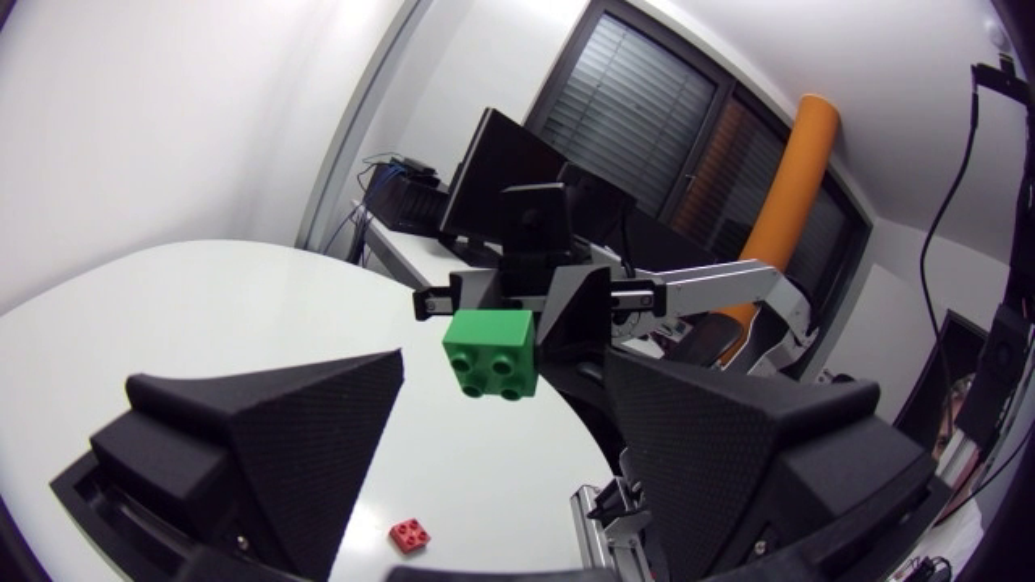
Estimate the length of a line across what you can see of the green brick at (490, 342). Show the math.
Physical size ≈ 3.3 cm
Edges: (490, 311), (490, 395)
Size in the image = 395 - 311 = 84 px
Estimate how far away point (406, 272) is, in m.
1.129
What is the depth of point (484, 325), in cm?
13.7
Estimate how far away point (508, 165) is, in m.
1.287
